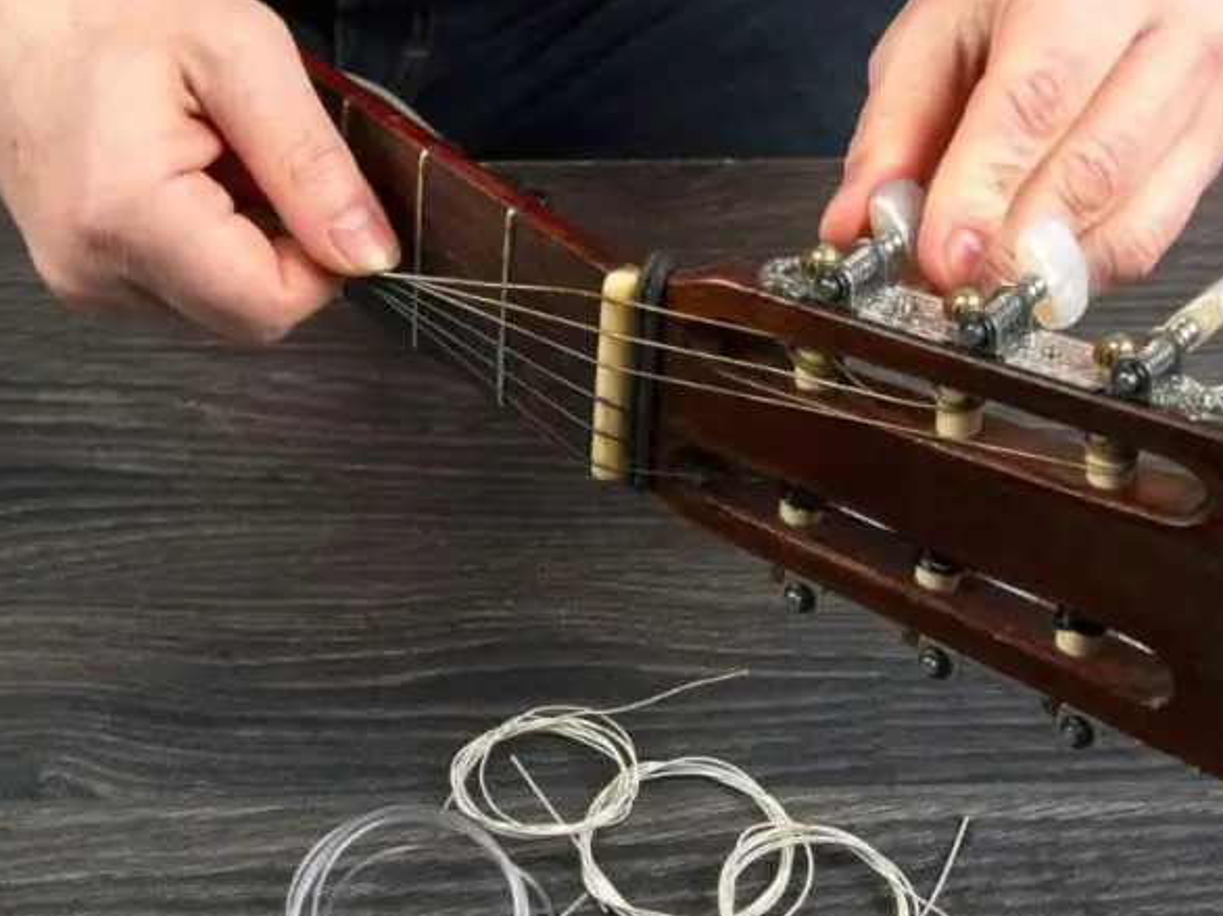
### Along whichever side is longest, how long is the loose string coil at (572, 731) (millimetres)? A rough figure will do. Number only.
89

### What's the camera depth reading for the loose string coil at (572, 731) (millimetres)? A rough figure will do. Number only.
885

